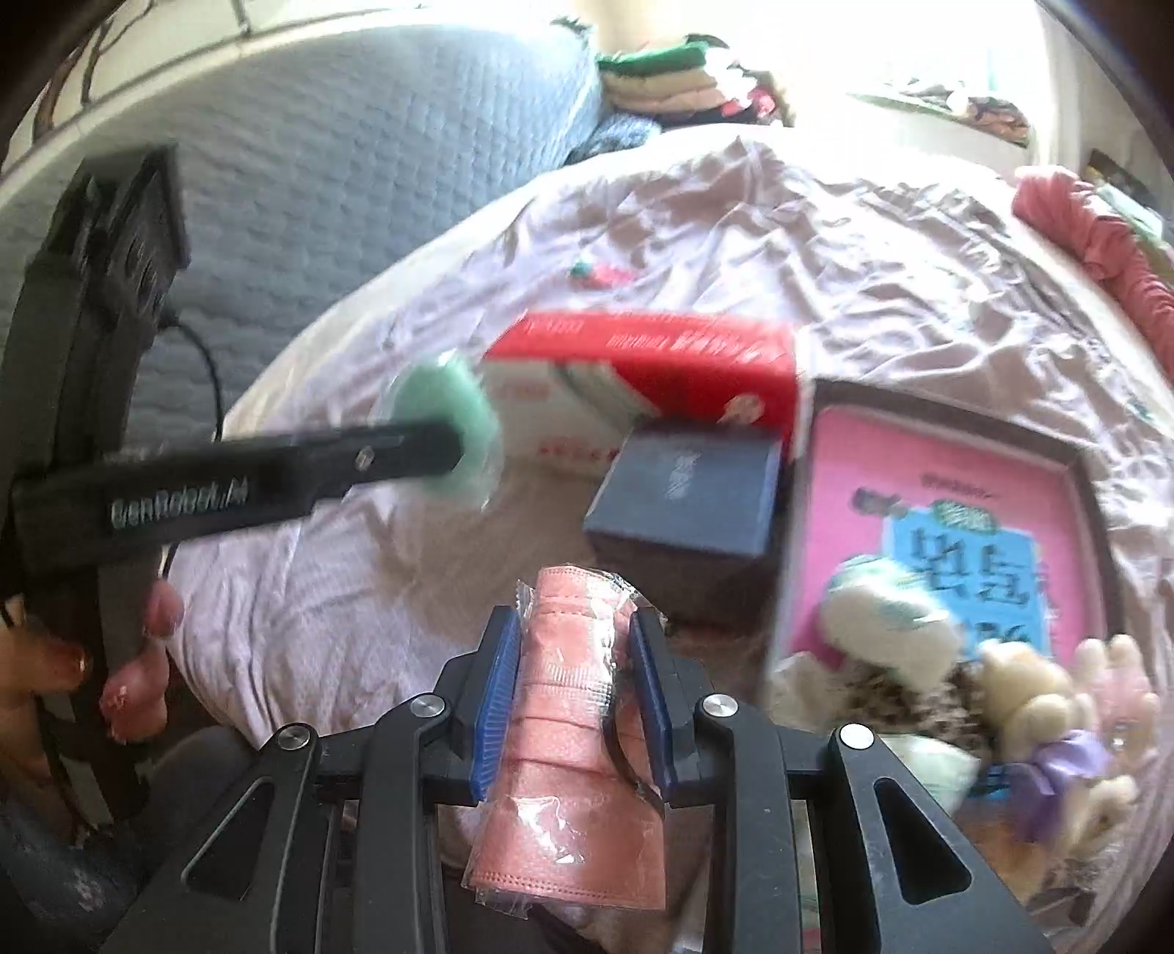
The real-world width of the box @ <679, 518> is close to 3.0 inches.
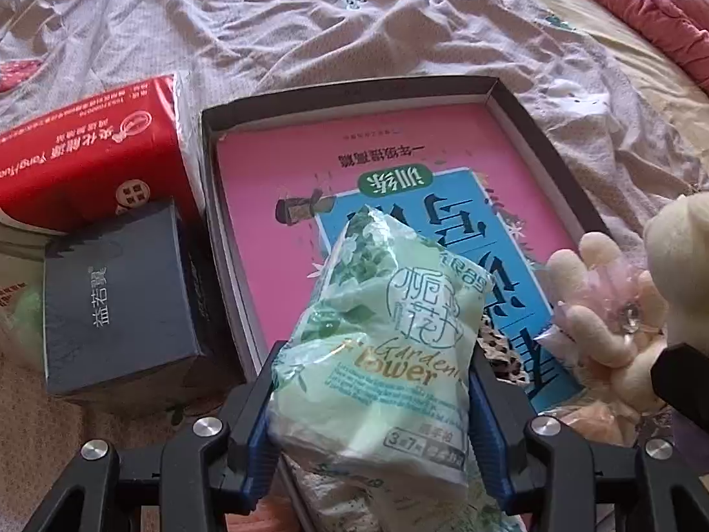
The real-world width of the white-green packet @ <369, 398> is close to 1.8 inches.
